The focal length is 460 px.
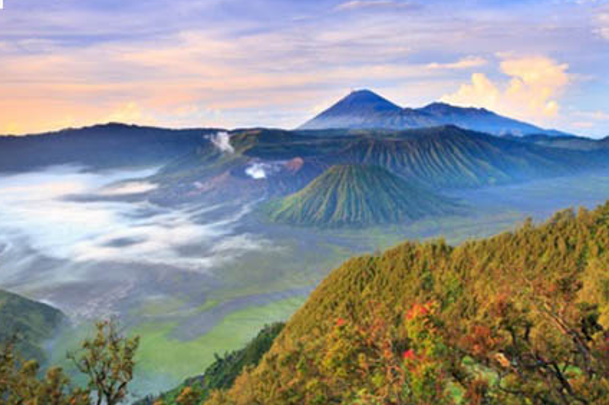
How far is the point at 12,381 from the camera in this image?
1808cm

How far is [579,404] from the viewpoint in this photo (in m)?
15.4

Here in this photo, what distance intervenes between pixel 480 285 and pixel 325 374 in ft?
197

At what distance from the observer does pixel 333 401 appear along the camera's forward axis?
1572 centimetres

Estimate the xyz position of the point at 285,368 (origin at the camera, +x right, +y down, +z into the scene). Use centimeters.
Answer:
(-140, 1285, 3456)

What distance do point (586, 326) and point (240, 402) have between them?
37.5 meters

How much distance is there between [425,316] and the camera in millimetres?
14711

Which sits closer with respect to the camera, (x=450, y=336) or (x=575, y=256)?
(x=450, y=336)

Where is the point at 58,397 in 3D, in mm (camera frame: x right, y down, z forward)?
(-9588, 7705, 18277)

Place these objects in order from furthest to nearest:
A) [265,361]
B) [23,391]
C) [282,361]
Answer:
1. [265,361]
2. [282,361]
3. [23,391]

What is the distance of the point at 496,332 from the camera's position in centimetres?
1482

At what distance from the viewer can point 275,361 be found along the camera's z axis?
4988 centimetres

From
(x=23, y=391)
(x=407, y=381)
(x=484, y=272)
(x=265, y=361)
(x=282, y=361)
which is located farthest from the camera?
(x=484, y=272)

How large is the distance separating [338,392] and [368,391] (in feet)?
4.88

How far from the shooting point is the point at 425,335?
14.2 meters

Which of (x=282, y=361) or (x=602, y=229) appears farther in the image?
(x=602, y=229)

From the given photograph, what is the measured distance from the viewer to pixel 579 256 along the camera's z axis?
63.8 m

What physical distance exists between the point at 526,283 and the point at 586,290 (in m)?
42.6

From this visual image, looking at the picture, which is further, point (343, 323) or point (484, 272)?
point (484, 272)

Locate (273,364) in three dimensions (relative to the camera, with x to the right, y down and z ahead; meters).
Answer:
(-3.20, 17.58, 48.67)

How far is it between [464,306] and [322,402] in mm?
51126

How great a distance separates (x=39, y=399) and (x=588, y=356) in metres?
19.7

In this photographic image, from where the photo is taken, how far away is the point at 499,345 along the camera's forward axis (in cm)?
1391
